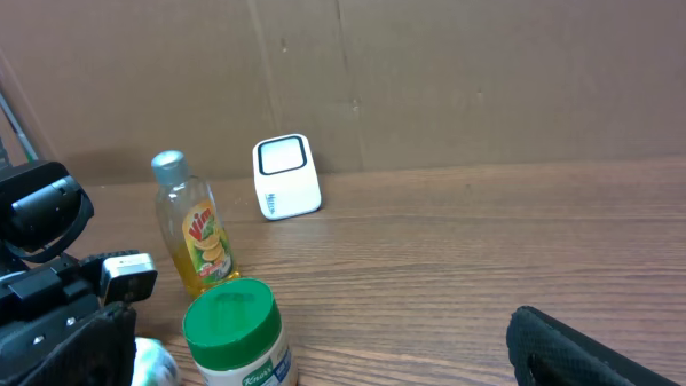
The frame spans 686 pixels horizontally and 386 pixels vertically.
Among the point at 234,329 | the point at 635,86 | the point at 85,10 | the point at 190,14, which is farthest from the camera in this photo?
the point at 85,10

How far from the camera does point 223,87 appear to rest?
25.76 inches

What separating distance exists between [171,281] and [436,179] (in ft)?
1.31

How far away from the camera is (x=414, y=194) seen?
1.798ft

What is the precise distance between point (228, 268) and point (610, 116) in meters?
0.54

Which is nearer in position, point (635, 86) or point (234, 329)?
point (234, 329)

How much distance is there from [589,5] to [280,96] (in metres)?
0.45

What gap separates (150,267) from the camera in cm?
32.7

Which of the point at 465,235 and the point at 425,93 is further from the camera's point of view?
the point at 425,93

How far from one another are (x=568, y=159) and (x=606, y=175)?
6.2cm

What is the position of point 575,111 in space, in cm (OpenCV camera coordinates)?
(32.5, -11.4, 52.5)

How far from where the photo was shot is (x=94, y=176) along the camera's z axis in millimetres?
859

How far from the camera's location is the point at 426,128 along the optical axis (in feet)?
1.95

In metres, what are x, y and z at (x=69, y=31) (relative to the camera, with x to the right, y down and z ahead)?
(-0.531, -0.313, 0.691)

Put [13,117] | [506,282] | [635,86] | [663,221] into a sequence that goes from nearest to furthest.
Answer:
[506,282] → [663,221] → [635,86] → [13,117]

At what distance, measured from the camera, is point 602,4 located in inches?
18.15

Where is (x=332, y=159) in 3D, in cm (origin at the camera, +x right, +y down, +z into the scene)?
(-1.9, -5.9, 66.4)

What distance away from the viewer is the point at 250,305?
265 millimetres

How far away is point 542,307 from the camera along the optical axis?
325mm

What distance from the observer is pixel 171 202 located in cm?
35.6

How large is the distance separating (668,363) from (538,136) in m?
0.36

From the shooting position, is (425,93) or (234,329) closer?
(234,329)

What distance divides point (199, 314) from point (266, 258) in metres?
0.20
